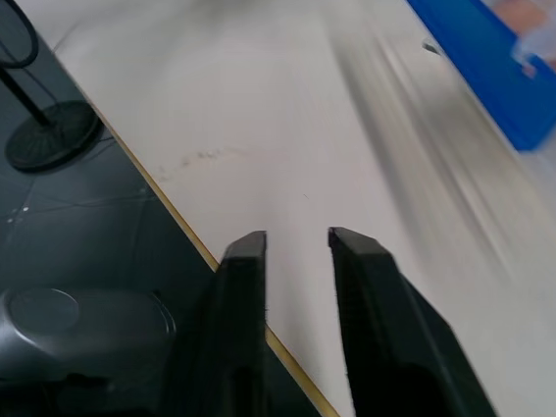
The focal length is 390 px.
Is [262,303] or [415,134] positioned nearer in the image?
[262,303]

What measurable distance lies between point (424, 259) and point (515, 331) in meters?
0.043

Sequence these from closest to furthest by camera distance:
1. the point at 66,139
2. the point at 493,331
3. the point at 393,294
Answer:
the point at 393,294 < the point at 493,331 < the point at 66,139

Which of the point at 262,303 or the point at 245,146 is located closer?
the point at 262,303

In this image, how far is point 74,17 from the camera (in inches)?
15.24

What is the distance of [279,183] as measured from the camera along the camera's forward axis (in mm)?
214

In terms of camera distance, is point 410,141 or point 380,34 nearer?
point 410,141

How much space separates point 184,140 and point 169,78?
72mm

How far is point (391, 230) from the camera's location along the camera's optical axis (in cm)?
18.1

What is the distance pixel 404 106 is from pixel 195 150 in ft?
0.420

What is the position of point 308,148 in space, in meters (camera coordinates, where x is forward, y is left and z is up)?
(0.224, -0.017, 0.034)

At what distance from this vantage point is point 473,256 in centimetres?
16.5

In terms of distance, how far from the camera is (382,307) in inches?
2.55

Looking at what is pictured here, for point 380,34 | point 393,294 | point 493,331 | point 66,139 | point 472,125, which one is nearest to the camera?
point 393,294

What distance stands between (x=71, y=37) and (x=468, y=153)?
1.173 ft

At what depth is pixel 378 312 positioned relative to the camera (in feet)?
0.211

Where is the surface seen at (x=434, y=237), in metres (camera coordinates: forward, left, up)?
(0.174, -0.071, -0.013)

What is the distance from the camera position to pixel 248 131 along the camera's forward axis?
0.242 metres

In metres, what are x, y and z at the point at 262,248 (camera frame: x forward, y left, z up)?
(0.089, 0.004, -0.009)

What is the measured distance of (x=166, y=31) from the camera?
335 millimetres

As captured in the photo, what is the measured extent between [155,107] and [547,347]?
259 millimetres

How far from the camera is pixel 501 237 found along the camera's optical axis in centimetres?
16.6

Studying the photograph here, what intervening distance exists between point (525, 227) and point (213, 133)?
0.585ft
